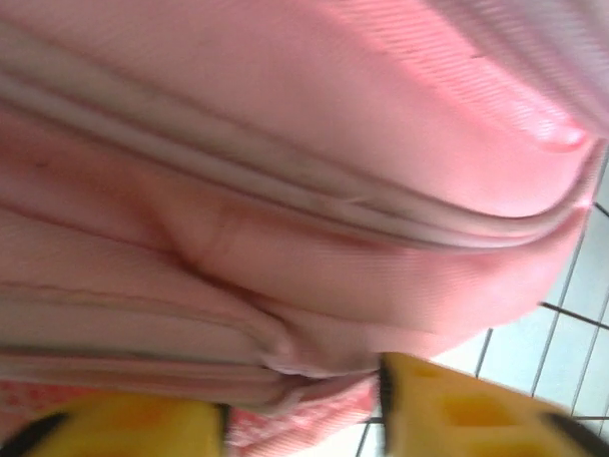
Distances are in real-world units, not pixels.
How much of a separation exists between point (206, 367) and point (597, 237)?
0.411 metres

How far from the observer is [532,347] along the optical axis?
33.2 centimetres

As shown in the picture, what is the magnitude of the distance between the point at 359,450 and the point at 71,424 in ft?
0.692

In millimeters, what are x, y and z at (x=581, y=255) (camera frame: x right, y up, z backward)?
(248, -24, -355)

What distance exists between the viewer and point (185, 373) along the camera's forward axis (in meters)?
0.078

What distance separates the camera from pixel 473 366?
0.285m

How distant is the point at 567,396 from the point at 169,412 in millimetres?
449

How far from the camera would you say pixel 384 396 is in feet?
0.287

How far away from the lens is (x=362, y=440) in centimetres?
23.3

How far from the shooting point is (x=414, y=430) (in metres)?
0.067

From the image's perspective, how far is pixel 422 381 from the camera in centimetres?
7.6

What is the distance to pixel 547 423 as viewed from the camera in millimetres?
62

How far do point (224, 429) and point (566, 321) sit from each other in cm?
37.5

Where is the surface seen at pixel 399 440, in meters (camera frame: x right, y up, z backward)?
(0.018, -0.041, -0.076)

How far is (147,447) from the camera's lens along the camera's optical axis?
5.6cm

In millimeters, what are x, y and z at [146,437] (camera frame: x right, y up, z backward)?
(-24, -31, -58)
